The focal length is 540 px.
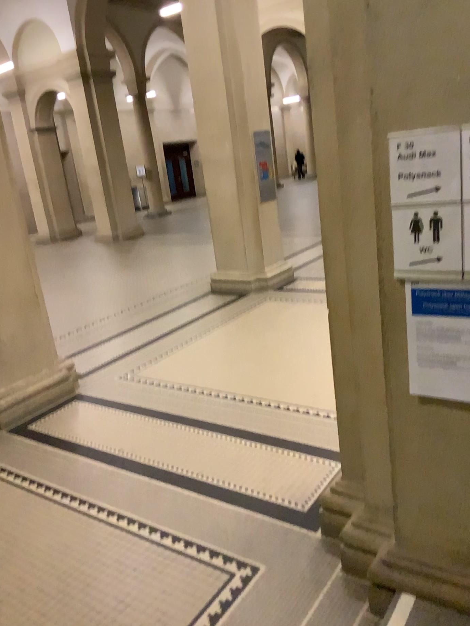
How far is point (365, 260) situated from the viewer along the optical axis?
2.03 metres

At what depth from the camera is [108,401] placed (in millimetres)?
4246

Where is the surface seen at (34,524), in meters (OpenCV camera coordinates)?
(-1.06, 1.12, 2.90)

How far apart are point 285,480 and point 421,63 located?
232 cm

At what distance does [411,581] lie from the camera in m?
2.06

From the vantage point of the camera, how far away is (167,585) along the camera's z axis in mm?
2434

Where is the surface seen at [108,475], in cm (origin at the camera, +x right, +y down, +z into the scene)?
(-76, 99, 331)

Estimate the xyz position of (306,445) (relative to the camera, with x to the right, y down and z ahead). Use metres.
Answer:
(0.43, 0.80, 3.31)

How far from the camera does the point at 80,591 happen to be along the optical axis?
2425 millimetres

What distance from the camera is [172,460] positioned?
3.37 metres

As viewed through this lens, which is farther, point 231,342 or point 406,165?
point 231,342

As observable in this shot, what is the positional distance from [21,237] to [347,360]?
3152 millimetres

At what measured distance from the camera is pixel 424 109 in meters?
1.61

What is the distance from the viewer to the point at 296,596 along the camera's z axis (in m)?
2.29

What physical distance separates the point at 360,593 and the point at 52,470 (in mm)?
2073

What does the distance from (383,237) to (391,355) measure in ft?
1.40

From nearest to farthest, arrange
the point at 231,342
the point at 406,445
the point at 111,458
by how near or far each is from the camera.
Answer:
the point at 406,445, the point at 111,458, the point at 231,342

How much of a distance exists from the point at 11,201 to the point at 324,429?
2.97 meters

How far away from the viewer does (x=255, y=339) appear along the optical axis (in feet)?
16.1

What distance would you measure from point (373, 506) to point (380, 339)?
80cm

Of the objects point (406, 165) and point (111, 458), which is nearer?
point (406, 165)

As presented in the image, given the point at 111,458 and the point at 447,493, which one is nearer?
the point at 447,493

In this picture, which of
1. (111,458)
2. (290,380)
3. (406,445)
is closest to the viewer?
(406,445)
